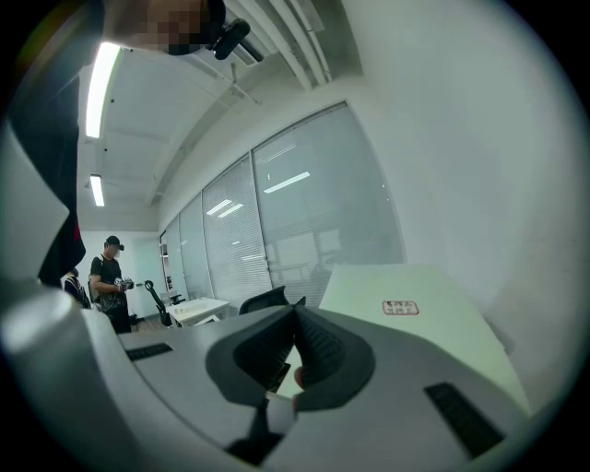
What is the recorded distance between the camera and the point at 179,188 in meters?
2.25

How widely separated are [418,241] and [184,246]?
9.910ft

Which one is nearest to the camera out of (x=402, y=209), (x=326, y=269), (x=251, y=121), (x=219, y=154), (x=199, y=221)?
(x=402, y=209)

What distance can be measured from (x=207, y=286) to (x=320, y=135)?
2200 mm

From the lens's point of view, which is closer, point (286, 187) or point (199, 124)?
point (286, 187)

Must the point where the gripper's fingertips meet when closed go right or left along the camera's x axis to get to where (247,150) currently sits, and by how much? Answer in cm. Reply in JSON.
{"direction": "left", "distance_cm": 52.7}

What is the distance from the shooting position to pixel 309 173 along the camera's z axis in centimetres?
105.6

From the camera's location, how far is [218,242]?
1543 millimetres

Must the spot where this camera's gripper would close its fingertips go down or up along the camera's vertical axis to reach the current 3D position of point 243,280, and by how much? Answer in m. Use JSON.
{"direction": "down", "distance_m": 0.418}

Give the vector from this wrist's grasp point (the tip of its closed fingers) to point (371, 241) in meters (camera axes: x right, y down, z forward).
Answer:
(0.512, -0.006, 0.749)

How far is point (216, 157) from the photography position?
1649 millimetres

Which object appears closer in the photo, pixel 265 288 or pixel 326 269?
pixel 326 269

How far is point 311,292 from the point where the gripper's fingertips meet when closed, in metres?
1.02

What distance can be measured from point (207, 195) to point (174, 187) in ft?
5.48

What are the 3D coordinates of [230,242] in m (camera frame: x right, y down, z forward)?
(-0.711, 0.087, 1.440)

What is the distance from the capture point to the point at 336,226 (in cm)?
95.9

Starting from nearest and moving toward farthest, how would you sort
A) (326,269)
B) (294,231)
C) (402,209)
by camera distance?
(402,209) < (326,269) < (294,231)

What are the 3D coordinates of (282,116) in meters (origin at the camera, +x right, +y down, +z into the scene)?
(-0.137, -1.219, 1.174)

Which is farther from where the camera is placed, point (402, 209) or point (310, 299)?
point (310, 299)

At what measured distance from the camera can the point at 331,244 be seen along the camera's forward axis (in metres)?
0.97

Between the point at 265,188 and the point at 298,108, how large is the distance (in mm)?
893

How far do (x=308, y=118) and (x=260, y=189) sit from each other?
0.81 meters

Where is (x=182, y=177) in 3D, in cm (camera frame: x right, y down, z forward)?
(-229.0, -115.9, 222.1)

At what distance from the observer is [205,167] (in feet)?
5.82

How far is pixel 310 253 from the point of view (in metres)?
1.04

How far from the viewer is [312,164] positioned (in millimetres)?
1043

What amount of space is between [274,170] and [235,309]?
1.55 m
